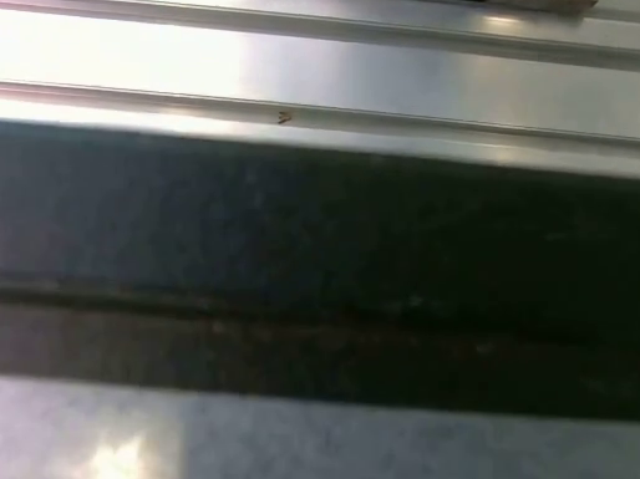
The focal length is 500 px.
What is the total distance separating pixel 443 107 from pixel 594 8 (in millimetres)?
82

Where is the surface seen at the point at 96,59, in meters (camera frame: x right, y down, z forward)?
(-0.093, -0.075, 0.207)

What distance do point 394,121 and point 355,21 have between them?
46 mm

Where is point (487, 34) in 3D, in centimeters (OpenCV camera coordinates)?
(7.2, -8.8, 21.7)

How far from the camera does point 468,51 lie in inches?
8.53

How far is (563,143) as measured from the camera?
21.2 cm

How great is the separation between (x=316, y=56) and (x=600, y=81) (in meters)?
0.123

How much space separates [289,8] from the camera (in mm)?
214

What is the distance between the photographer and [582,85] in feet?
0.708

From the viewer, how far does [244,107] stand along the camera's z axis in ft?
0.690

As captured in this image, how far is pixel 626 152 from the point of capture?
0.213 meters

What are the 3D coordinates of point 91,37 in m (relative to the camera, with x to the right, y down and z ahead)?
(-0.095, -0.084, 0.209)

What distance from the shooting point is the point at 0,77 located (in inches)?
8.02

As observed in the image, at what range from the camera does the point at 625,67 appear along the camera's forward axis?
0.218 m

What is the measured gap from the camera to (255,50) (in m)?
0.212

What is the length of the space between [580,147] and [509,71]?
4.4 cm

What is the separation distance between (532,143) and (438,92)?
0.045m

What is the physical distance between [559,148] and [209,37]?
0.155 m
